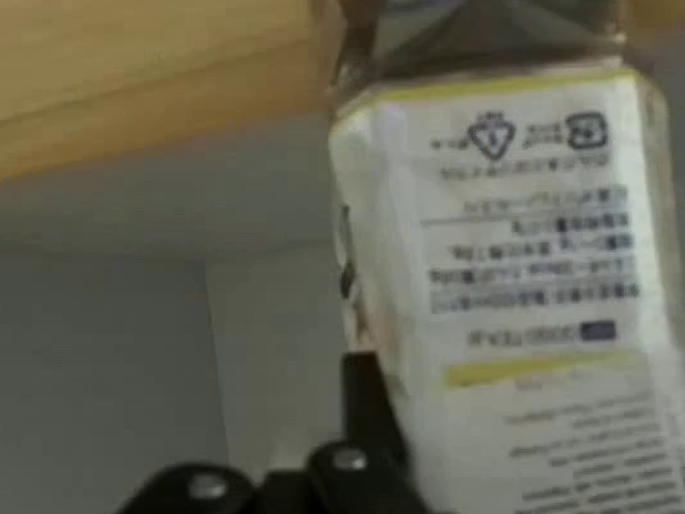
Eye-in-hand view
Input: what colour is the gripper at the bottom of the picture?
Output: black
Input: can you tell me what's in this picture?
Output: a black gripper is next to what looks like an upside-down plastic bottle with a white and yellow label, with a wooden surface and pale grey panels behind it.
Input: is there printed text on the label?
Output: yes, the label has several lines of printed text.
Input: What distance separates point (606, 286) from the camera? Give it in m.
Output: About 0.138 m
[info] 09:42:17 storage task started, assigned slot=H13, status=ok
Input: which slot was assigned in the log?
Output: the assigned slot was H13.
